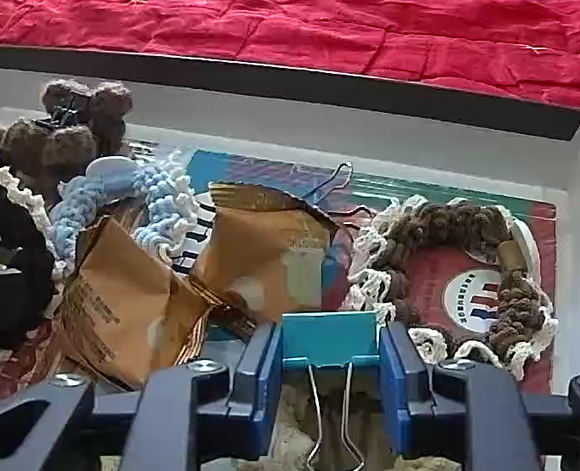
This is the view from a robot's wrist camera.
Camera-to-teal binder clip at (327,340) range?
Options: 9.0 cm | 14.2 cm | 35.5 cm | 22.5 cm
Answer:
14.2 cm
Camera-to-spot at (159,36) range?
Options: 39.7 cm | 64.7 cm
Answer:
39.7 cm
Camera-to-spot at (222,255) range?
Options: 19.2 cm | 12.3 cm
Answer:
19.2 cm
Camera-to-spot at (257,362) range?
Options: 42.4 cm | 21.4 cm | 10.8 cm
Answer:
10.8 cm
Camera-to-spot at (125,172) range?
Options: 25.1 cm | 17.5 cm
Answer:
25.1 cm
